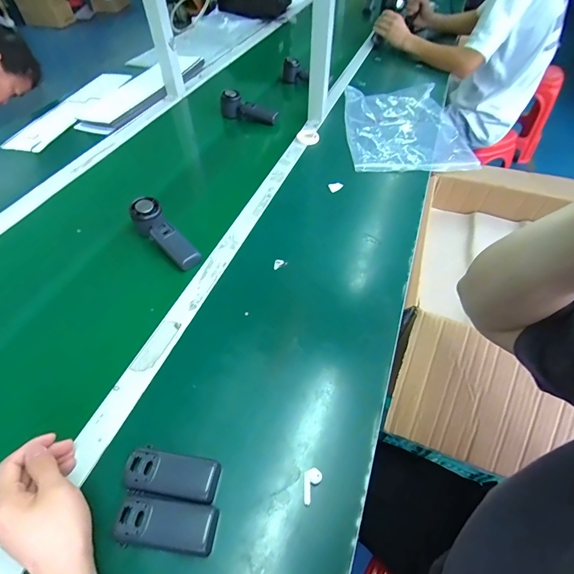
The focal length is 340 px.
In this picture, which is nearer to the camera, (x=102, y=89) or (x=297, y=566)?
(x=297, y=566)

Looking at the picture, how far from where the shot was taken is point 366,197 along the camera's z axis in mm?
703

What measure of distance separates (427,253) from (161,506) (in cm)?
80.8

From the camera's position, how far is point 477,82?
123.6 cm

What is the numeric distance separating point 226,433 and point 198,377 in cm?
8.5

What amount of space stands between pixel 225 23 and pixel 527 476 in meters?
1.65

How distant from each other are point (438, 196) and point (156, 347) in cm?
71.5

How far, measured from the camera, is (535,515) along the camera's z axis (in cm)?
27.6

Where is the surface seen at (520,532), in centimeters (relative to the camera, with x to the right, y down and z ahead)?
(19.3, 20.3, 28.0)

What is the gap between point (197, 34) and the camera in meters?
1.34

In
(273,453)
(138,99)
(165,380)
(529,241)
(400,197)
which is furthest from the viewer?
(138,99)

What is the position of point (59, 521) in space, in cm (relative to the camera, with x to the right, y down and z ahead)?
(-20.6, 21.2, 30.7)

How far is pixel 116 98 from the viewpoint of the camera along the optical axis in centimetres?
94.4

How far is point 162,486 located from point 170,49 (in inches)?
40.22

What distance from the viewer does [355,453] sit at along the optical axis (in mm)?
398

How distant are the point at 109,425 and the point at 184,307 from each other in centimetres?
18.8

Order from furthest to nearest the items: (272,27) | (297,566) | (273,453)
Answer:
1. (272,27)
2. (273,453)
3. (297,566)

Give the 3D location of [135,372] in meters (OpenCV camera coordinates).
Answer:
(-0.206, 0.116, 0.462)

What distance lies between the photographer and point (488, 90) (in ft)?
4.32

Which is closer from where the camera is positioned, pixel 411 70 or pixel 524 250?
pixel 524 250

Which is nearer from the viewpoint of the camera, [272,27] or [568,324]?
[568,324]

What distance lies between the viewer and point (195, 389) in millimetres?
445

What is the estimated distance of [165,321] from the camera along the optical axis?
0.52m
